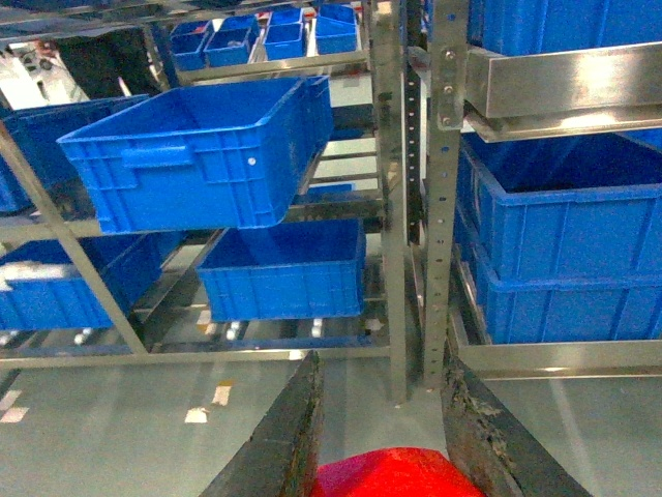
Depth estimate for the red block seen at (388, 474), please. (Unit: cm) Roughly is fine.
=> 8 cm
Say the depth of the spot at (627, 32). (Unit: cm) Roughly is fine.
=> 48 cm
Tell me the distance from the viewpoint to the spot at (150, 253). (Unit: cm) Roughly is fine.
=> 135 cm
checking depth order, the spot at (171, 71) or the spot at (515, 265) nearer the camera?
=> the spot at (515, 265)
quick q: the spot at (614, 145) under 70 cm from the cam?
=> no
